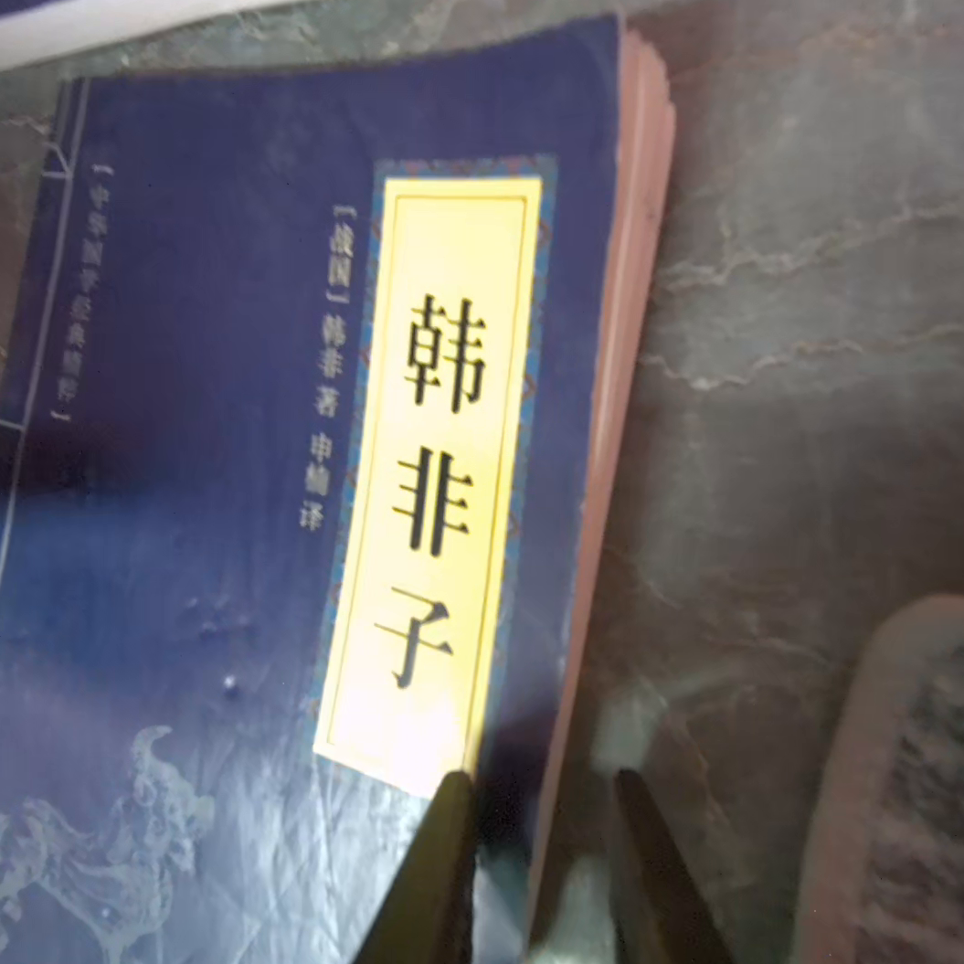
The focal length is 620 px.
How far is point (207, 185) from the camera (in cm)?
11.5
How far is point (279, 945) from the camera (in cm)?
10.7
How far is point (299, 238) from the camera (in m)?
0.107
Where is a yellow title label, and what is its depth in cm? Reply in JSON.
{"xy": [417, 619], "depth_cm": 10.0}
